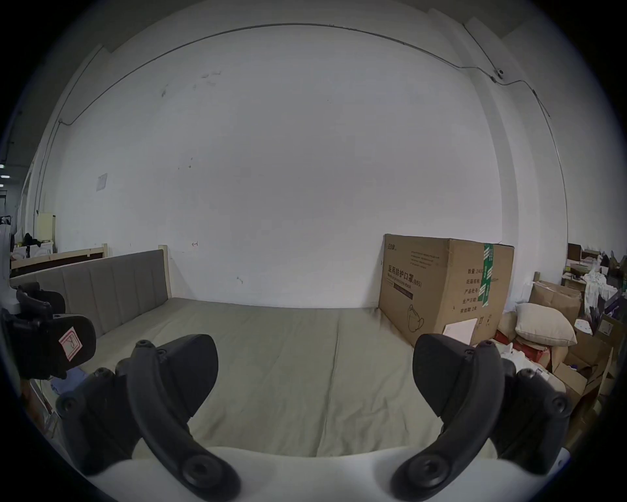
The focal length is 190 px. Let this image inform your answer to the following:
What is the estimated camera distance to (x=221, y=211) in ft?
3.507

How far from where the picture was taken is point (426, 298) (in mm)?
666

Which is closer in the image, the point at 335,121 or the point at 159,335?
the point at 159,335

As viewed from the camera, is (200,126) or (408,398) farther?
(200,126)

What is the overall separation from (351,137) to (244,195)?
783 millimetres

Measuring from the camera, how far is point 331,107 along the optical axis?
101.9cm

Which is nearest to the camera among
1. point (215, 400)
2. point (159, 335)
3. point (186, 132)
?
point (215, 400)

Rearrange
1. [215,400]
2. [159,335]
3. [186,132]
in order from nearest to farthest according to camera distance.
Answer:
[215,400] → [159,335] → [186,132]

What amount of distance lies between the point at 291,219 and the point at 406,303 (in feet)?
2.607

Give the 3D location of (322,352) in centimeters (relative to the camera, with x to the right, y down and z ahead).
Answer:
(3.7, 40.6, 67.5)

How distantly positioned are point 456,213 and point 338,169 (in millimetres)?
964

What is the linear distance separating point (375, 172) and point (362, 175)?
92 mm

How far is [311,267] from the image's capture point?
1.135 meters

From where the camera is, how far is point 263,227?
1.094m

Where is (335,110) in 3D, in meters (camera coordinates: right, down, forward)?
(0.148, -0.955, 1.023)

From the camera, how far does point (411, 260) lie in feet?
2.662

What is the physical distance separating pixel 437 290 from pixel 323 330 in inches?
21.85

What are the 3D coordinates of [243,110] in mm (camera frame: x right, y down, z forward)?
(-489, -984, 993)

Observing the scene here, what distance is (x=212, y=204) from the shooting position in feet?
3.475

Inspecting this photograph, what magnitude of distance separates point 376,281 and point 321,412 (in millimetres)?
913

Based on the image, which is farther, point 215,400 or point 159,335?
point 159,335

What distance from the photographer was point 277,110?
100.8 cm

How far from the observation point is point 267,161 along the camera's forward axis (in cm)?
104.9
